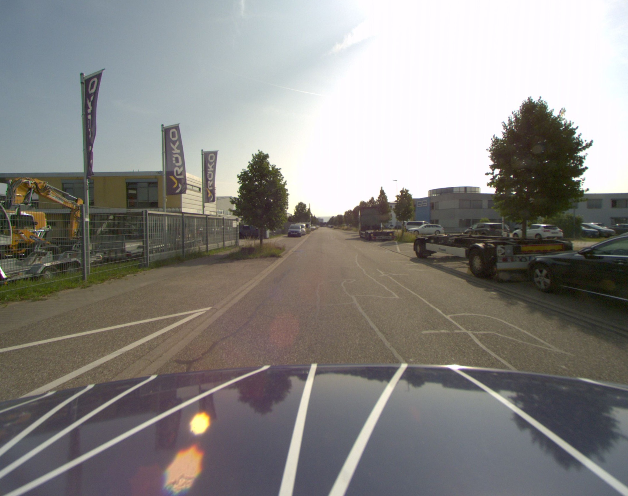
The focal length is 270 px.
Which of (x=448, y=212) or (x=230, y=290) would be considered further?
(x=448, y=212)

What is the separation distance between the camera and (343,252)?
1656 centimetres

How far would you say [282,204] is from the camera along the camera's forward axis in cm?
1425

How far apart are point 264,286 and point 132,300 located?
323 centimetres

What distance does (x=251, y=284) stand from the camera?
8.12m

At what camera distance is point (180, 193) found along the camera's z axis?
11678mm

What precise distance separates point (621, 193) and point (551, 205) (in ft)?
203

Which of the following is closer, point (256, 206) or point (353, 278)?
point (353, 278)

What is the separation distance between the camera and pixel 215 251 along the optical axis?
1587 centimetres

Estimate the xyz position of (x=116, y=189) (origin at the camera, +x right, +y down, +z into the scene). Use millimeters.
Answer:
(-22788, -6671, 30327)

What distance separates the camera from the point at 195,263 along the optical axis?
11.8 metres

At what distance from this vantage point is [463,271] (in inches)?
387

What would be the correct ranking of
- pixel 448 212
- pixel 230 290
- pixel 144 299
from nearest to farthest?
pixel 144 299, pixel 230 290, pixel 448 212

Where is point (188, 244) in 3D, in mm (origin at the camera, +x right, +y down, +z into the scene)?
(-6131, -174, 12968)

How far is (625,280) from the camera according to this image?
14.6ft

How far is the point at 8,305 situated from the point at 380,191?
34.1 m

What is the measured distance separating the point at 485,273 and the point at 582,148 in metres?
5.79

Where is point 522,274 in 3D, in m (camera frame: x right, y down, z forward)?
(5.48, 0.70, 7.10)

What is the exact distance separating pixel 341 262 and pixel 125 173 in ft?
99.0

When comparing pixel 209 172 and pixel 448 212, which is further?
pixel 448 212

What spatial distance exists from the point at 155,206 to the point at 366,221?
26.7 meters

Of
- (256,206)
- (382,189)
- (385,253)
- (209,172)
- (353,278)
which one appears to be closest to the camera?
(353,278)

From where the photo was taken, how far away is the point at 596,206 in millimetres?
48189
